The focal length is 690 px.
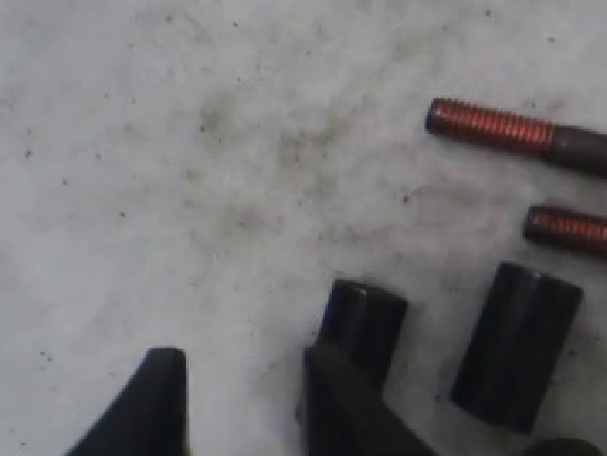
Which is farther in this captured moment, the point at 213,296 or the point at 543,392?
the point at 213,296

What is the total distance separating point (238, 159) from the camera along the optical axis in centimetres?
17.6

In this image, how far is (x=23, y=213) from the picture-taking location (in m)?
0.182

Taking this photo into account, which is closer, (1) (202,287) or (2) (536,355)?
(2) (536,355)

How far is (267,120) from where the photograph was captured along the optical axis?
0.577ft

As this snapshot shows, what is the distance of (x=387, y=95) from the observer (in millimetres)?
173

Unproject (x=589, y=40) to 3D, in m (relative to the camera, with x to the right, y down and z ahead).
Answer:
(0.066, -0.044, 0.168)

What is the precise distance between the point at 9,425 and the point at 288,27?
0.127 m

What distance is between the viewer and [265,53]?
177mm

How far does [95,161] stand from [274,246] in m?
0.053

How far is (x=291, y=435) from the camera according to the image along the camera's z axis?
171 millimetres

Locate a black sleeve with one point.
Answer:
(363, 318)

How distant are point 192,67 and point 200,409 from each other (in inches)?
3.45

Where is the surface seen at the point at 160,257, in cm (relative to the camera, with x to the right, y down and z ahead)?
(-3.7, 0.8, 17.7)

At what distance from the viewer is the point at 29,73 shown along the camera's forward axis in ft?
0.604

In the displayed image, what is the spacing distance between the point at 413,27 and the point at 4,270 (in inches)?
4.87

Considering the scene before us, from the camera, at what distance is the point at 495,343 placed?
15.4 centimetres
